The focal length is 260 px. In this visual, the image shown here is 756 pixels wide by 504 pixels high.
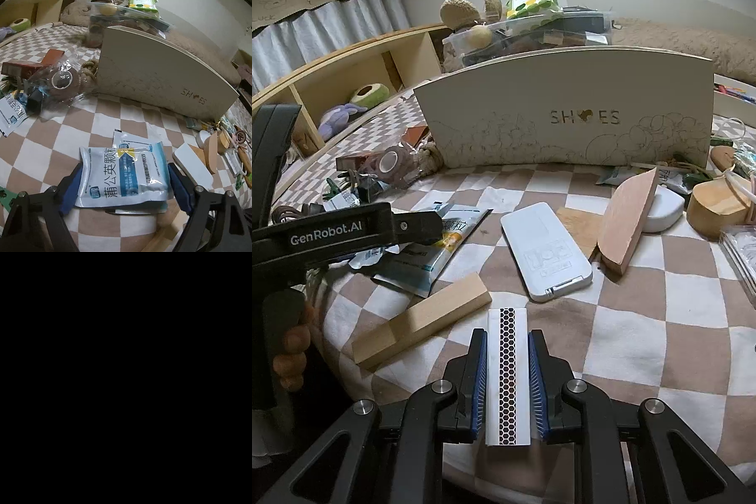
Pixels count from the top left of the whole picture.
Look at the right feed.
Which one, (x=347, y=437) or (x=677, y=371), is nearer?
(x=347, y=437)

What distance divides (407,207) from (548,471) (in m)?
0.267

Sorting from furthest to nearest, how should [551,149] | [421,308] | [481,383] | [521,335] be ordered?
1. [551,149]
2. [421,308]
3. [521,335]
4. [481,383]

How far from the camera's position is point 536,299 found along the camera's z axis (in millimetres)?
140

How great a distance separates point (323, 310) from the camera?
0.582 ft

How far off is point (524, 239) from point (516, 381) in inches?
3.82

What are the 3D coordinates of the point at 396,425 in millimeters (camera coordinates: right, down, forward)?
(-33, 51, 59)

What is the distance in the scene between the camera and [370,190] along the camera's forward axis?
0.281 m

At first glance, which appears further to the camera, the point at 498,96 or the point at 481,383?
the point at 498,96

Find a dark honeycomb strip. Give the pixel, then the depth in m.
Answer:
(507, 376), 0.097 m

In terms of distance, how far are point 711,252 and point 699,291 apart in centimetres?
4.1

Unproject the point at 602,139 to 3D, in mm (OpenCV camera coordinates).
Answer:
(91, -106, 213)

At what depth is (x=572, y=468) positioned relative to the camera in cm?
7.8

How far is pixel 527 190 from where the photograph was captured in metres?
0.234

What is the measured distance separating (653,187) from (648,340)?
0.110m

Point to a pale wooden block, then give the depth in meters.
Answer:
(421,318), 0.142 meters

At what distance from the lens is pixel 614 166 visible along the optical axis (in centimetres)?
23.2

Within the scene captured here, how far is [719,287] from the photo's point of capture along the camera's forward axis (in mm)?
116

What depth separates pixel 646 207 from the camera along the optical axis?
0.502ft
